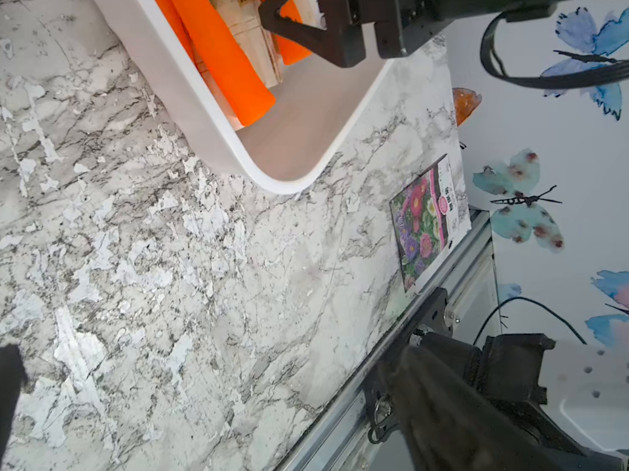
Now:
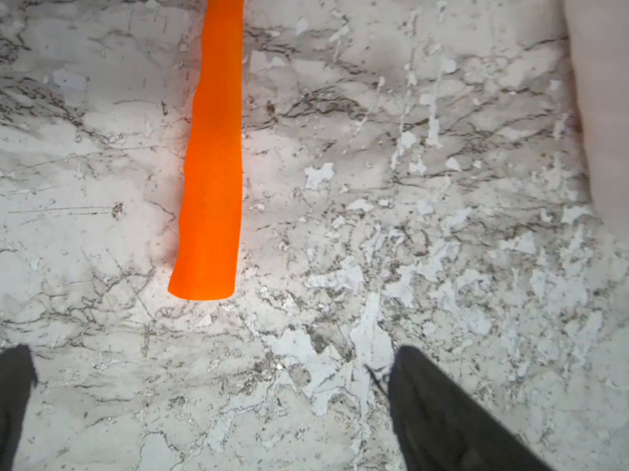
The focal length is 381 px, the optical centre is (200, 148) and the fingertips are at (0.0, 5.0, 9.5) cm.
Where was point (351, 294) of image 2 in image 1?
[38, 322]
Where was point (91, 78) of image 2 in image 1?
out of view
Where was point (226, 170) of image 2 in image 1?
out of view
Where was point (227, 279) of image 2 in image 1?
out of view
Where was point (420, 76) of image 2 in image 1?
[13, 108]
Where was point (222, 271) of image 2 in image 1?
out of view
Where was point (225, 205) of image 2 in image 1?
out of view
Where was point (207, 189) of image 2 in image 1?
out of view
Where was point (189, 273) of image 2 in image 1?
out of view
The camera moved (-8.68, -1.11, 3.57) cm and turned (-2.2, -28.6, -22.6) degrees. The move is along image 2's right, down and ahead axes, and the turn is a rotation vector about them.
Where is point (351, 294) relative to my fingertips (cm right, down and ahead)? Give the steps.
In image 1: (38, 322)
Lens distortion: small
Without the rotation = (38, 322) rotated by (2.2, 28.6, 22.6) degrees = (189, 256)
Disparity in x = 189 - 351 = -162 px
Pixels from centre = 189 - 200 = -11 px
Depth = (focal length * move right - pixels from centre * move ahead) / disparity = (381 * (-8.68) - (-11) * 3.57) / (-162) = (-3307.08 - (-39.27)) / (-162) = -3267.81 / (-162) = 20.2 cm
Right of the camera ≈ 8.0 cm
Down from the camera ≈ 7.3 cm
From the fingertips = (right, down, depth) - fingertips = (8.0, 7.3, 20.2) - (0.0, 5.0, 9.5) = (8.0, 2.3, 10.7) cm
Is that point where the fingertips would close? no
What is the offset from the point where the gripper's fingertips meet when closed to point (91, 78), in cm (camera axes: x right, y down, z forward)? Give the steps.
In image 1: out of view, so can't triangulate
Depth ≈ 17.4 cm
Right of the camera ≈ -5.0 cm
Down from the camera ≈ -3.0 cm
From the fingertips = (right, down, depth) - fingertips = (-5.0, -3.0, 17.4) - (0.0, 5.0, 9.5) = (-5.0, -8.0, 7.9) cm
Is that point where the fingertips would close? no
